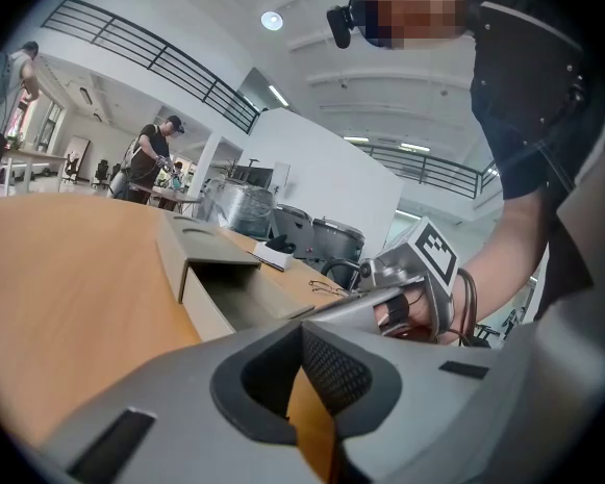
### Find the distance between point [334, 153] and the camera. Answer in a sentence.
I'd estimate 3.00 metres.

### Is point [191, 220] at a shallower depth than point [229, 107]? Reply YES or NO.
YES

### Am I right that point [337, 189] is closer to the camera than point [259, 251], or not? Reply YES or NO.
NO

